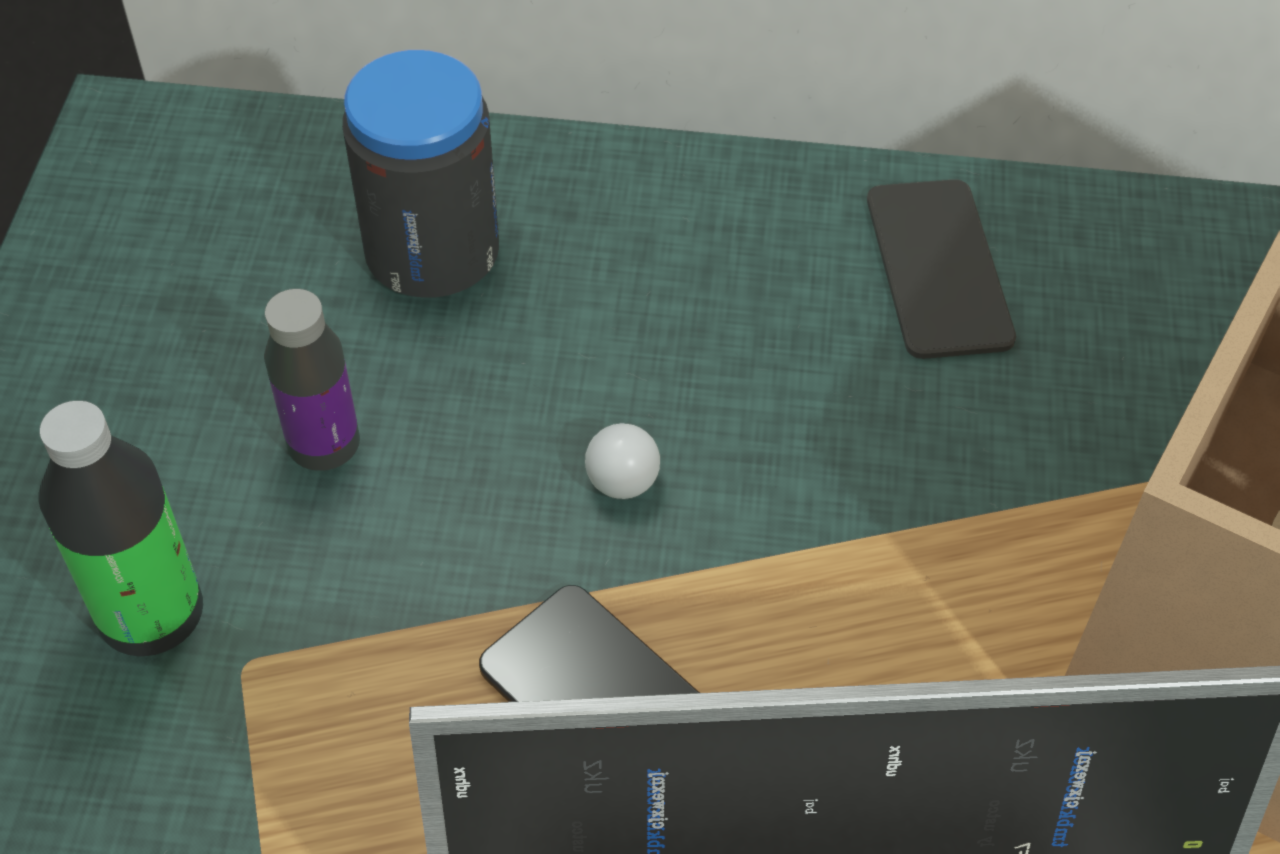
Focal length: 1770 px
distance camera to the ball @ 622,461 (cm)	99
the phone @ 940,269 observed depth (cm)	112
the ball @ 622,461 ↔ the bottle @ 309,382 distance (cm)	18
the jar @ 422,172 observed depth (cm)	101
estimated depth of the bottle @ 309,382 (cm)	97
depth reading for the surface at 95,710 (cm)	94
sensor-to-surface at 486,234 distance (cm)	109
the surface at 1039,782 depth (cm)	74
